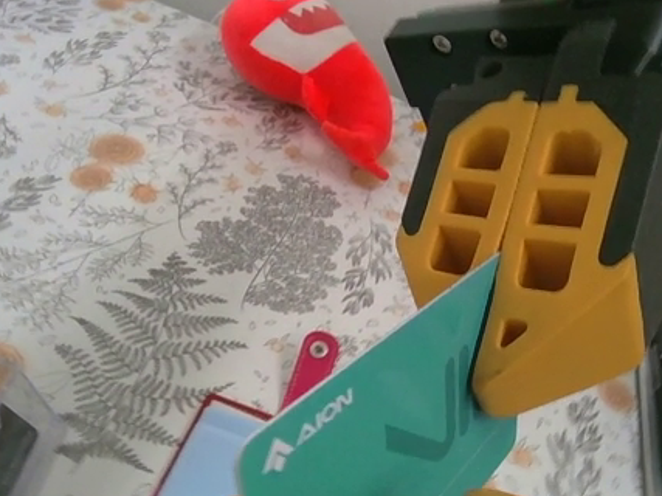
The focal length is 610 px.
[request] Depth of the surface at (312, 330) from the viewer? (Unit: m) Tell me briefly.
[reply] The depth of the surface at (312, 330) is 0.392 m.
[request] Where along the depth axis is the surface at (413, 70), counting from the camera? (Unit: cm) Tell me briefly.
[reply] Relative to the camera, the surface at (413, 70) sits at a depth of 16.9 cm.
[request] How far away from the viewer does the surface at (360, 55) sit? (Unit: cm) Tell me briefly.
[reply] In this image, the depth of the surface at (360, 55) is roughly 55.5 cm.
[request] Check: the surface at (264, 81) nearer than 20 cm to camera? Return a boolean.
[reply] False
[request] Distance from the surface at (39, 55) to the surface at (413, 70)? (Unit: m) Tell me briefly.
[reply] As the crow flies, the surface at (413, 70) to the surface at (39, 55) is 0.492 m.
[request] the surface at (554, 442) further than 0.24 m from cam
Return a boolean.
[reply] True
